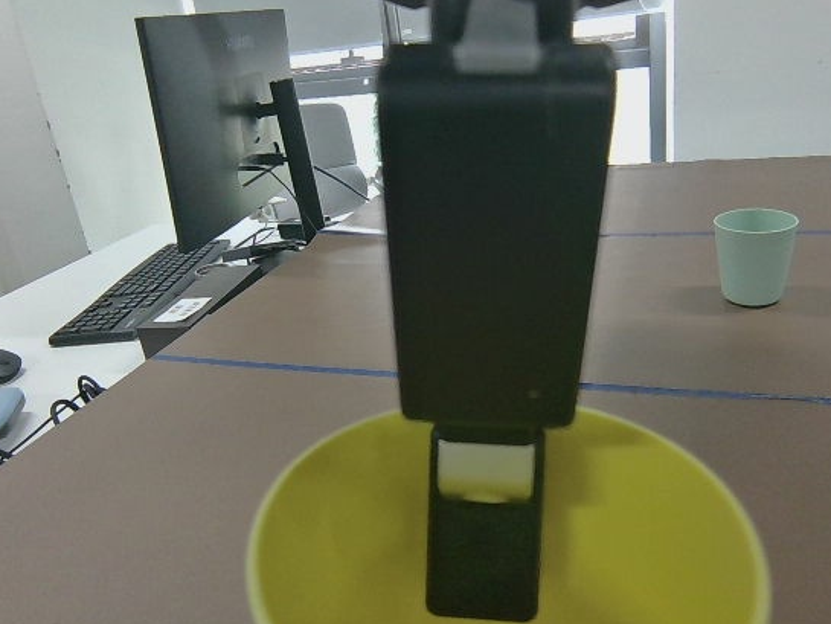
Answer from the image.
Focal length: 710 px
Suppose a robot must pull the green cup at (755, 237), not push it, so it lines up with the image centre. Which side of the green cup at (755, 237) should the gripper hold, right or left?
left
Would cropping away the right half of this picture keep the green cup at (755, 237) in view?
no
